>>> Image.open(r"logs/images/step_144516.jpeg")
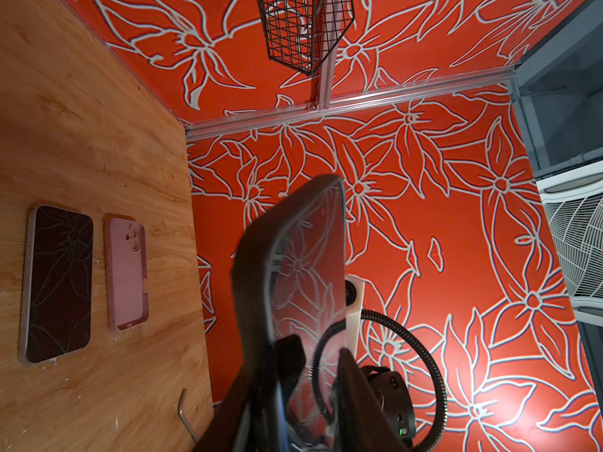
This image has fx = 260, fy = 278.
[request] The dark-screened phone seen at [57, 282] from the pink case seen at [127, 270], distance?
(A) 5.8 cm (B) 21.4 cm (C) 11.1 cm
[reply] (C)
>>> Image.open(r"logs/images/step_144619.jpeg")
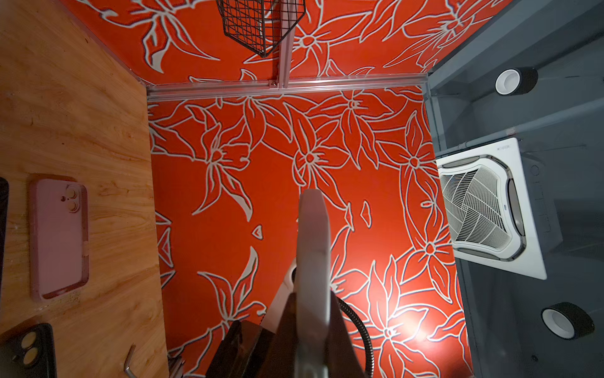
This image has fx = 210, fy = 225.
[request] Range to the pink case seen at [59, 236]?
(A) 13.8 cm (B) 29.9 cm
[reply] (B)
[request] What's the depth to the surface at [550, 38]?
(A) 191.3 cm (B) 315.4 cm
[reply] (A)
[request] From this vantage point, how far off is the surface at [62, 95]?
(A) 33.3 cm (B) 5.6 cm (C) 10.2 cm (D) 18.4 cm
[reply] (A)
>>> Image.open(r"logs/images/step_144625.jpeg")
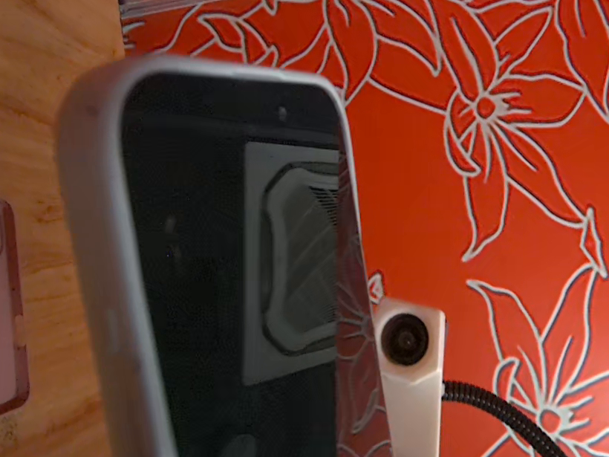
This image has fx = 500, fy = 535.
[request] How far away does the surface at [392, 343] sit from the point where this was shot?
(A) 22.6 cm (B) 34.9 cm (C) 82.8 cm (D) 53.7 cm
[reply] (A)
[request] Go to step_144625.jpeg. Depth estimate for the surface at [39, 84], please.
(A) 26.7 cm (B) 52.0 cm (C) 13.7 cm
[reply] (B)
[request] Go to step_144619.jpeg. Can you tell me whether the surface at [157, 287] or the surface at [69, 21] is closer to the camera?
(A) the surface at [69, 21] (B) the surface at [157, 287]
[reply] (A)
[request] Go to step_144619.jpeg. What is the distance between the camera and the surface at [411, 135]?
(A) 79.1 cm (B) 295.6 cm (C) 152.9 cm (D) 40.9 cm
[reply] (A)
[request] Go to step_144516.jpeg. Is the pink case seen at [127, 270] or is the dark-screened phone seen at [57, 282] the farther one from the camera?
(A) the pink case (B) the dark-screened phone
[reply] (A)
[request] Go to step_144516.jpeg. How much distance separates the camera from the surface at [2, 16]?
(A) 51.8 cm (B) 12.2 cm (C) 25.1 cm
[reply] (C)
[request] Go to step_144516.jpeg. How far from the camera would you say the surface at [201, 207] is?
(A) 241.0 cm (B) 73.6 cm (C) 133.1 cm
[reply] (B)
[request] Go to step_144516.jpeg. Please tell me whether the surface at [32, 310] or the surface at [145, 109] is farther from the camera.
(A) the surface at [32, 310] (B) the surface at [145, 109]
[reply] (B)
